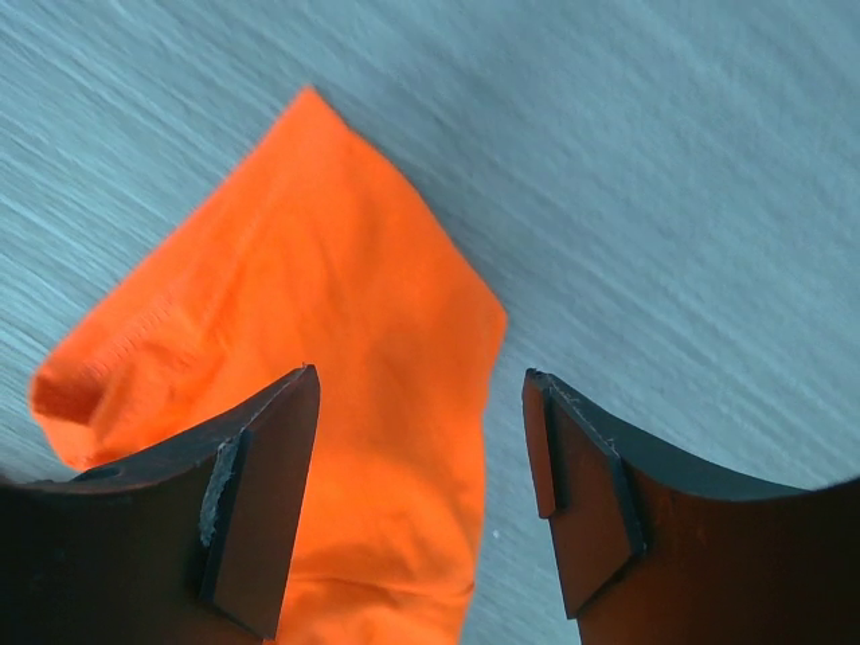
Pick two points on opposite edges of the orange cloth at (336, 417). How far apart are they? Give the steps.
Actual size ≈ 16.5 cm
Opposite edges: (160, 248), (477, 553)
Apparent size = √((477 - 160)² + (553 - 248)²) = 440 px
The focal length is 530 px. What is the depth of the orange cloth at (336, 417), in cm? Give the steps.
Distance from the camera = focal length · actual size / apparent size = 530 · 16.5 / 440 = 19.9 cm
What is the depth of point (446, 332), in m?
0.195
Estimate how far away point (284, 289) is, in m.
0.184
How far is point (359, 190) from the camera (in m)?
0.182
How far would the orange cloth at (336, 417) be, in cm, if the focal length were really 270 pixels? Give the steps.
Distance from the camera = focal length · actual size / apparent size = 270 · 16.5 / 440 = 10.1 cm
